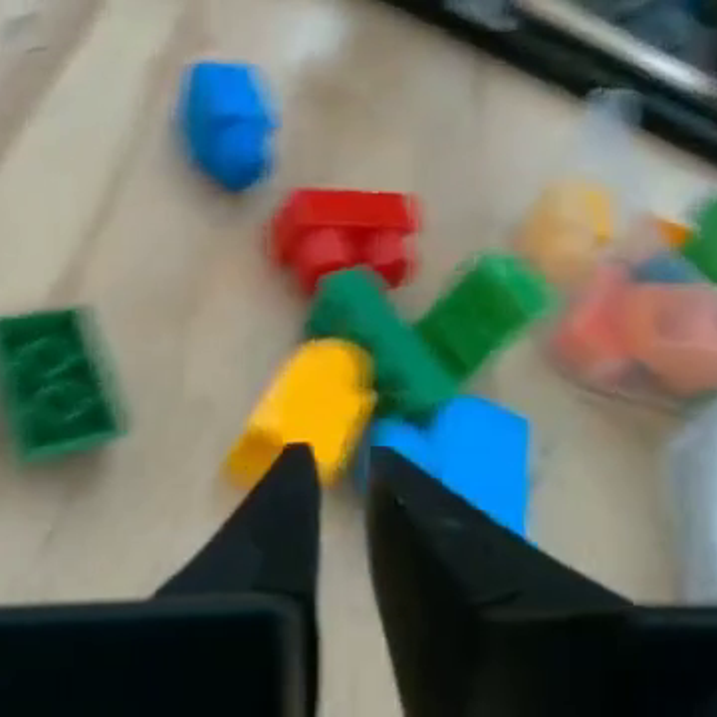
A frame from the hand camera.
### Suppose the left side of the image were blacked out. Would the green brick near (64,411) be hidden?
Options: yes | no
yes

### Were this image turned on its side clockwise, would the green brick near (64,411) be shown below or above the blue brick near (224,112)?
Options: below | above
above

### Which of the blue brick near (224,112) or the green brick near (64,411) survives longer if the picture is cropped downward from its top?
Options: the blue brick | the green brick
the green brick

